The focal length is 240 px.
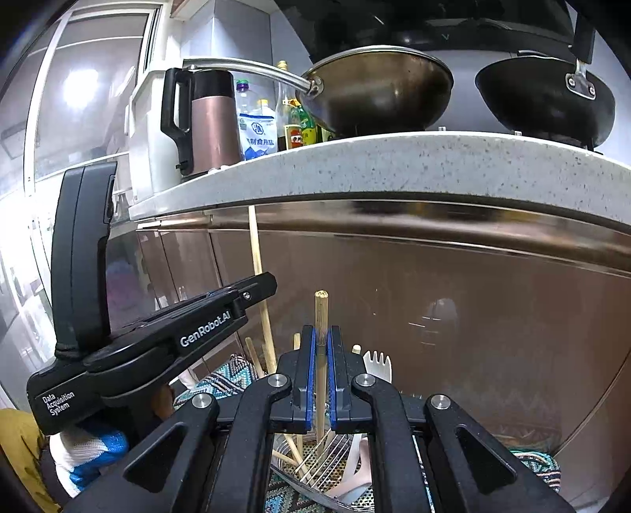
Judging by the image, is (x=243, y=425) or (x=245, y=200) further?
(x=245, y=200)

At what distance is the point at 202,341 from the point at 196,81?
20.61 inches

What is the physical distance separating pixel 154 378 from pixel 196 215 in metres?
0.33

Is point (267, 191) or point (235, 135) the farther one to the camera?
point (235, 135)

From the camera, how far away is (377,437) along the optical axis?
0.05 meters

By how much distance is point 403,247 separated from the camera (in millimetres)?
184

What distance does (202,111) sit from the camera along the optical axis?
363mm

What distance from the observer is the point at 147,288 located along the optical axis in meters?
0.90

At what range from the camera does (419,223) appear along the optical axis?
0.557ft

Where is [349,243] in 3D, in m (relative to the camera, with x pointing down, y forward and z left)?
(-0.023, 0.211, -0.025)

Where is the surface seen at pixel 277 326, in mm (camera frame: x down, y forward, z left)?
(78, 323, 59)

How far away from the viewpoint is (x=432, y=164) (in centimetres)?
14.2

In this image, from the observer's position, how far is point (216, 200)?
29.1 cm

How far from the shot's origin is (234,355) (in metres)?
0.44

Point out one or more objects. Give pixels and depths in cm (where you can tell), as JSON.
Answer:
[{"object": "kettle", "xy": [209, 122], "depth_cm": 37.9}, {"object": "perforated metal utensil drainer", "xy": [339, 468]}, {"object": "white plastic fork", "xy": [377, 365], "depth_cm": 16.0}]

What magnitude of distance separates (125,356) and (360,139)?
0.19 m

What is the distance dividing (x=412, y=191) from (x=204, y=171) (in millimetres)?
401

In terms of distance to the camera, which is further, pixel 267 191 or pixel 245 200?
pixel 245 200
